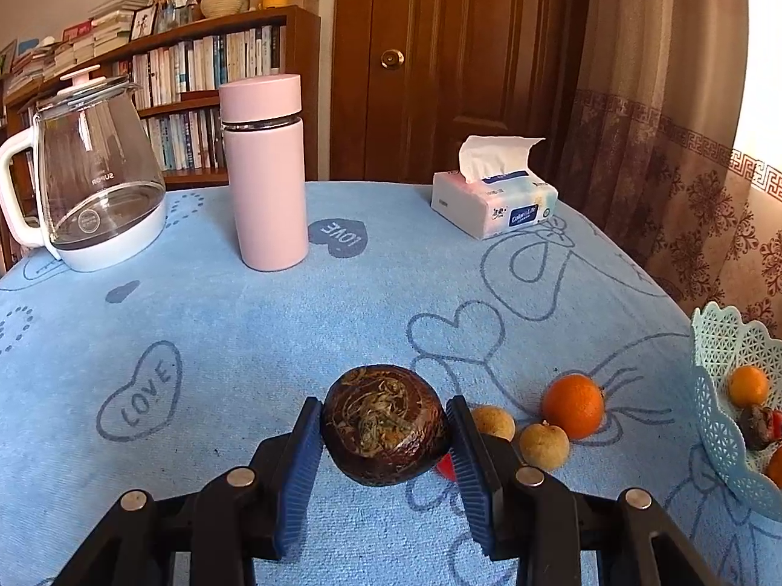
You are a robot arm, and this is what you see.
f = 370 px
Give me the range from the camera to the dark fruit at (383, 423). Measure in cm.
The camera sees the dark fruit at (383, 423) at a depth of 10.4 cm.
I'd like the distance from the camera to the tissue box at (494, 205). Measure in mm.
The tissue box at (494, 205) appears at a camera distance of 354 mm.
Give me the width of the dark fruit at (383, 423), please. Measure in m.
The true width of the dark fruit at (383, 423) is 0.038 m.
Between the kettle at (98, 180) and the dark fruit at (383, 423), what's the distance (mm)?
Measured in 3D, the distance from the kettle at (98, 180) to the dark fruit at (383, 423) is 364 mm.
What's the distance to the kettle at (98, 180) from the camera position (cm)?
From the lens, the kettle at (98, 180) is about 26.9 cm away.
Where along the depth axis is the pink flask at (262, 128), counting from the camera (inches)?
The pink flask at (262, 128) lies at roughly 9.3 in from the camera.
